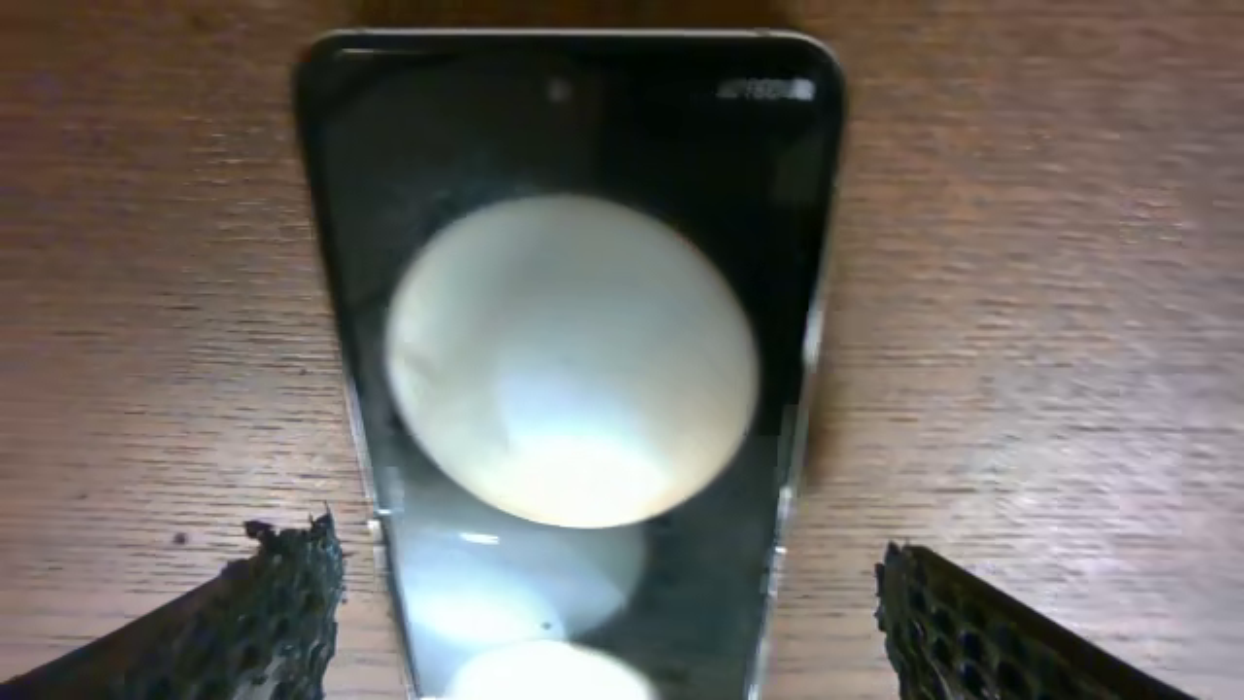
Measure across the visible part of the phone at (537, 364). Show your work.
Physical size ≈ 7.6 cm
Edge pixels: (346, 364), (813, 364)
Size in the image = 813 - 346 = 467 px
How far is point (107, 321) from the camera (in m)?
0.109
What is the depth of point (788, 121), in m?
0.081
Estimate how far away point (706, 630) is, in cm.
11.8
